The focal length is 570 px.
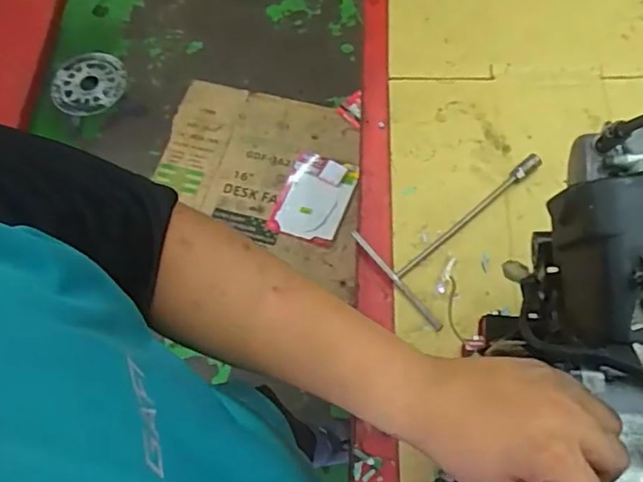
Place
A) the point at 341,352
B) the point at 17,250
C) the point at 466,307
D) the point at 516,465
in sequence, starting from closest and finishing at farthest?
the point at 17,250 → the point at 516,465 → the point at 341,352 → the point at 466,307

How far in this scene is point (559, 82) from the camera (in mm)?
910

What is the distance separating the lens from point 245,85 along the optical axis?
1942 millimetres

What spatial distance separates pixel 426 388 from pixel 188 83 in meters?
1.761

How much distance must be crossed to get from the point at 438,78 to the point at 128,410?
84.5cm

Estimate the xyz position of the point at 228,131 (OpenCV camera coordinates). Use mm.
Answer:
(-297, -351, 1844)

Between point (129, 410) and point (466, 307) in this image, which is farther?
point (466, 307)

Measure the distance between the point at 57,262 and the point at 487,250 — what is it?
66.5cm

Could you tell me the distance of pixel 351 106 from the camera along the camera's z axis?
178.6 cm

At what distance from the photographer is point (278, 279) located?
386mm

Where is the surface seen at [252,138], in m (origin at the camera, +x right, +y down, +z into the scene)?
(-0.220, -0.328, 1.838)

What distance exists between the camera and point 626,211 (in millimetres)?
399

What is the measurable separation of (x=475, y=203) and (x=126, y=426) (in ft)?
2.294

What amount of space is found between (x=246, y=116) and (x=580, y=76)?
120.0cm

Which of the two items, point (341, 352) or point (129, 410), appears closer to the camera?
point (129, 410)

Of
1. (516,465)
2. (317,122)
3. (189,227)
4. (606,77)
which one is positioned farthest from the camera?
(317,122)

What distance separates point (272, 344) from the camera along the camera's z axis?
1.216 feet

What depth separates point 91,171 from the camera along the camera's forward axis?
0.357 meters

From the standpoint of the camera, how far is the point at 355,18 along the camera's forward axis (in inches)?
79.56

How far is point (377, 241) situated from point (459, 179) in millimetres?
166

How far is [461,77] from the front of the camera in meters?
0.961

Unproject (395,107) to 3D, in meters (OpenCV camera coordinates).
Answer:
(0.123, -0.221, 0.940)

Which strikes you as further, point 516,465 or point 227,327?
point 227,327
